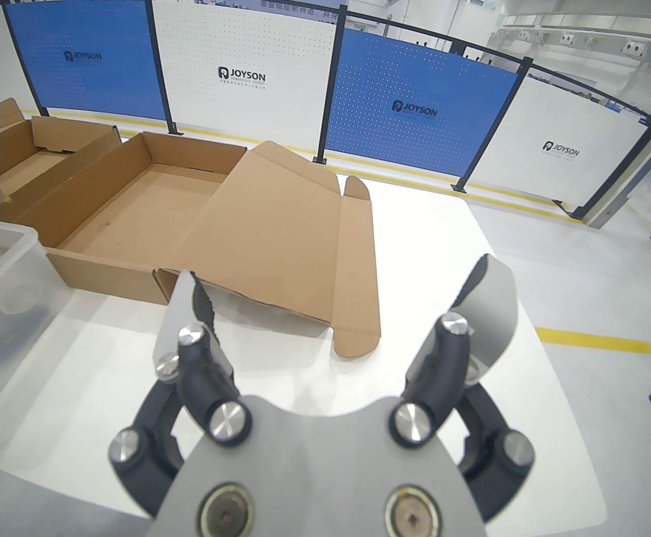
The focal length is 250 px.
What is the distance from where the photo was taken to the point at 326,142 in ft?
7.828

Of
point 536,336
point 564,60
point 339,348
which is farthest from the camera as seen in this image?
point 564,60

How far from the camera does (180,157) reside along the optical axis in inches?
19.14

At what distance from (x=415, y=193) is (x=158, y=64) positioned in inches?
105.95

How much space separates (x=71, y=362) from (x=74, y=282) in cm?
10.1

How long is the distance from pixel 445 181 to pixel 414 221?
2.468 meters

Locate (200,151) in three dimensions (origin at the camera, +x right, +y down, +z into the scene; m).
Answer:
(-0.247, -0.214, 0.476)

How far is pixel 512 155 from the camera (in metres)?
2.239

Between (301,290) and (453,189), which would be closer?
(301,290)

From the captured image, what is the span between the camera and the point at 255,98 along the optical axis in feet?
7.089

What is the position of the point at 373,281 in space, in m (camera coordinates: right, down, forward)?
(0.074, 0.035, 0.370)

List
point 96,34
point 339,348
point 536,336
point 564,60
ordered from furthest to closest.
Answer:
point 564,60, point 96,34, point 536,336, point 339,348

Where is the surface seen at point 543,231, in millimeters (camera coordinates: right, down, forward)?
(2005, -245, 2137)

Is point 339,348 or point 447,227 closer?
point 339,348

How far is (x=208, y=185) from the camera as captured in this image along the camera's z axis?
0.473m

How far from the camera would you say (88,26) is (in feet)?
5.814

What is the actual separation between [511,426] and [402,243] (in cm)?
29.5

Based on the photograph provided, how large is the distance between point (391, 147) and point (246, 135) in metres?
1.449

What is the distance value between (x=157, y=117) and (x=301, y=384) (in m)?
3.082

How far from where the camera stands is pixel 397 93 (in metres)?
2.009

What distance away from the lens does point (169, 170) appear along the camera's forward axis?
0.485m

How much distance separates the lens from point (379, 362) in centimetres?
28.8

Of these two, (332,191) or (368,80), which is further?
(368,80)
